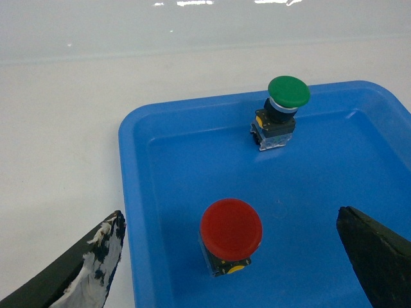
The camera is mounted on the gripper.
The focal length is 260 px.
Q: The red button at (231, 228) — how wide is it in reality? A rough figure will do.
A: 37 millimetres
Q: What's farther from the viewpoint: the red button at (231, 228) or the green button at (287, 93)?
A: the green button
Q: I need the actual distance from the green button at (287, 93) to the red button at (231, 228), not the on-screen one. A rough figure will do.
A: 135 millimetres
